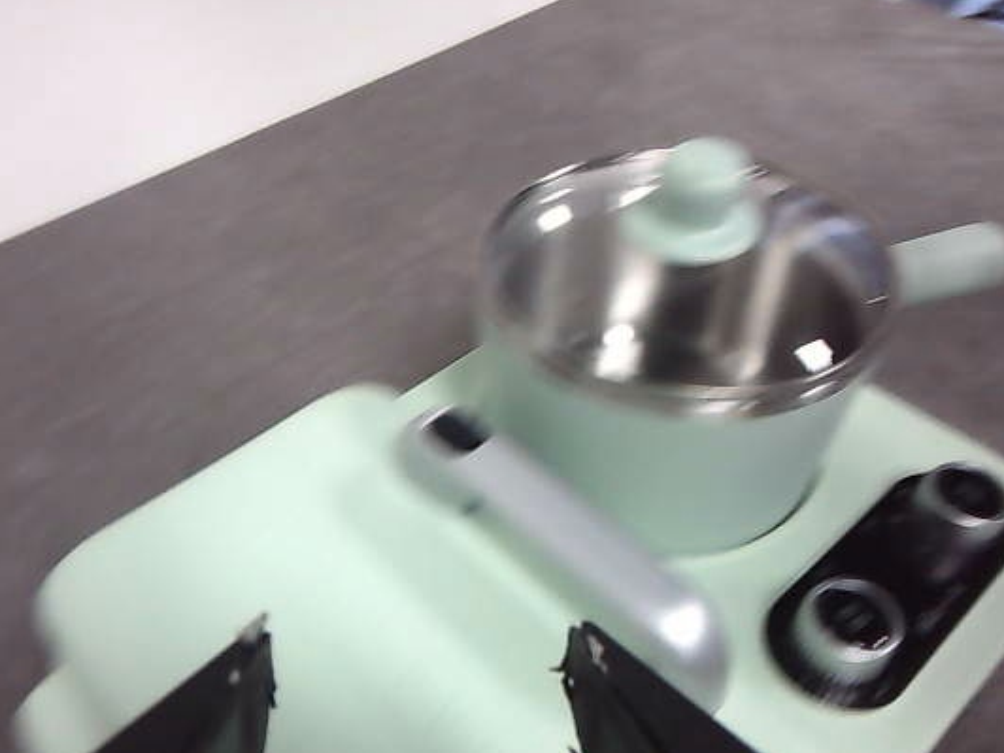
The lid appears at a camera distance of 32.5 cm.
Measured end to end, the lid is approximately 15.7 cm.
